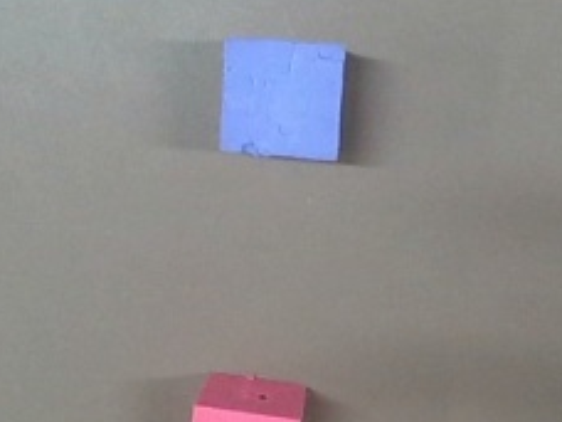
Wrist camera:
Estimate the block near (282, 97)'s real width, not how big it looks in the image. Approximately 6.1 centimetres.
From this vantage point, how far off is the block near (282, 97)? Approximately 49.3 centimetres.
